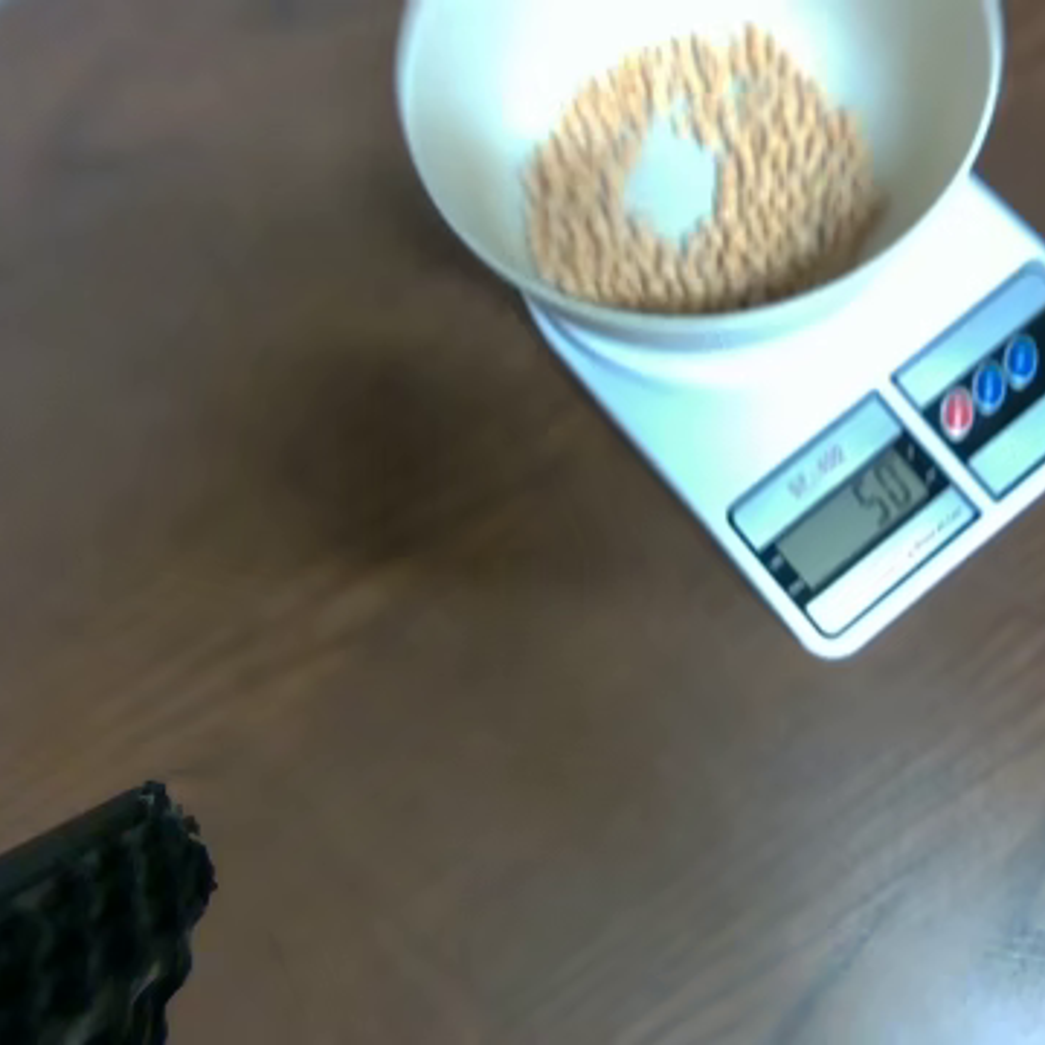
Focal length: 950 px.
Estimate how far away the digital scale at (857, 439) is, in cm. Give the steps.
Real size ≈ 15.5 cm
Edges: (677, 492), (1008, 212)
Apparent size = sqrt((1008 - 677)^2 + (492 - 212)^2) = 434 px
Depth = focal length * real size / apparent size = 950 * 15.5 / 434 = 33.9 cm
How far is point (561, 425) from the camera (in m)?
0.353
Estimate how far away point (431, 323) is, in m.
0.366
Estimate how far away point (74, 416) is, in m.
0.369
